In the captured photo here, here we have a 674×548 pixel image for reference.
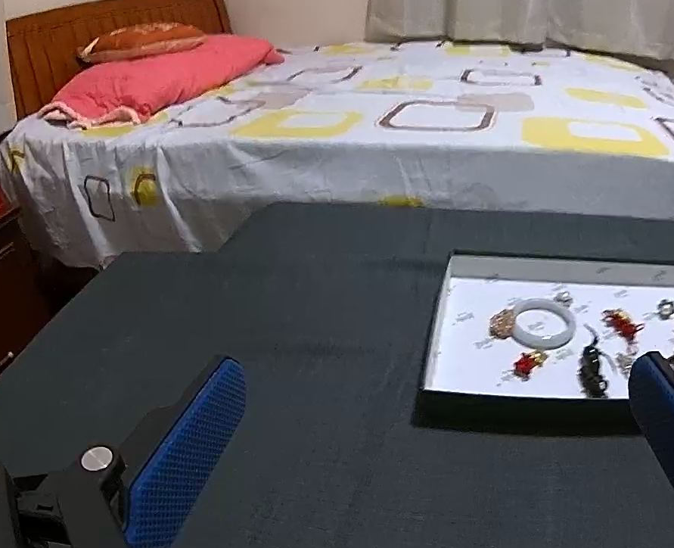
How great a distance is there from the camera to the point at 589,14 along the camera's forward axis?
1.500 metres

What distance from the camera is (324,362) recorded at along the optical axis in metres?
0.432

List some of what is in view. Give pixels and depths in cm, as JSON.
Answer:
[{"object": "dark cloth-covered desk", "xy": [318, 331], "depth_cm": 47.0}]

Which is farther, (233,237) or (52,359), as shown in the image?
(233,237)

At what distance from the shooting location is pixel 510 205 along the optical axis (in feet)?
2.252

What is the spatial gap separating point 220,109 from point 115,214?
0.369m

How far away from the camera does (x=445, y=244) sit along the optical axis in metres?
0.617

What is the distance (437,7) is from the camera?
1764 mm

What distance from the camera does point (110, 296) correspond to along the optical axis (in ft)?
1.841

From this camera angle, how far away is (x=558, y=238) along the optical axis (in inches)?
23.28

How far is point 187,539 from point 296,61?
1760 millimetres

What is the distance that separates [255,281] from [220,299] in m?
0.049

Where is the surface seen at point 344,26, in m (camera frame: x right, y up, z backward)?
(-0.007, 1.162, -1.995)

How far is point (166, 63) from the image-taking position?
1.287 m

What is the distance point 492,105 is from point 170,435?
97.8 cm

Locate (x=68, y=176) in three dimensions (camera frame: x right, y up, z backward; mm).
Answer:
(-673, 212, -992)

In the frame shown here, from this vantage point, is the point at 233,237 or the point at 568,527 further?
the point at 233,237

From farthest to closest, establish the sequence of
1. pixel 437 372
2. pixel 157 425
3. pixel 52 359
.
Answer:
pixel 52 359 > pixel 437 372 > pixel 157 425
